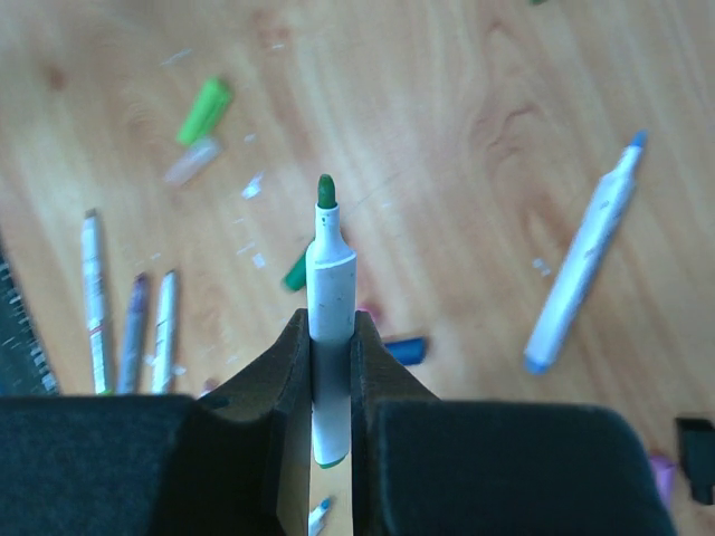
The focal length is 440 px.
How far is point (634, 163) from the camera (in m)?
0.179
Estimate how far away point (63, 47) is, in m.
0.290
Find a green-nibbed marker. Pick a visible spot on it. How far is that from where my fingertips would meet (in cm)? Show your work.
Where the fingertips would meet: pixel (335, 322), depth ≈ 14.9 cm
Green-nibbed marker: pixel (331, 279), depth ≈ 10.6 cm
Forward = object depth - fingertip depth = 10.6 - 14.9 = -4.3 cm
Right of the fingertips ≈ 0.1 cm
Down from the fingertips ≈ -1.6 cm
Distance = sqrt(forward^2 + right^2 + down^2) = sqrt((-4.3)^2 + 0.1^2 + (-1.6)^2) = 4.6 cm
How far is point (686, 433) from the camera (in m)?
0.181
